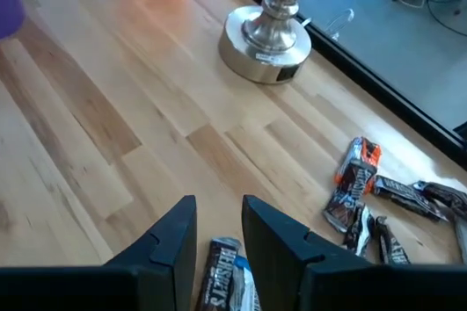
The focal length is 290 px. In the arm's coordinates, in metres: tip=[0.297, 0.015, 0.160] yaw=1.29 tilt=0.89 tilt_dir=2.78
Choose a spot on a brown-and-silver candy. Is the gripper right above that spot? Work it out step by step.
Brown-and-silver candy: at (224, 274)
Where the gripper would land: (189, 274)
Gap right in the picture ≈ 0.031 m
Gap up in the picture ≈ -0.002 m
Picture right, in the arm's axes = (cos(yaw), sin(yaw)) = (cos(1.29), sin(1.29)) = (0.277, 0.961)
Picture up, in the arm's axes = (-sin(yaw), cos(yaw)) = (-0.961, 0.277)
Move = gap right × picture right + gap up × picture up = 0.031 × (0.277, 0.961) + (-0.002) × (-0.961, 0.277) = (0.011, 0.029) m
Goal = tip + move = (0.297, 0.015) + (0.011, 0.029) = (0.308, 0.044) m
Distance to move = √(0.011² + 0.029²) = 0.031 m
Lined up (within 0.02 m)? 0.031 ≥ 0.02, so no
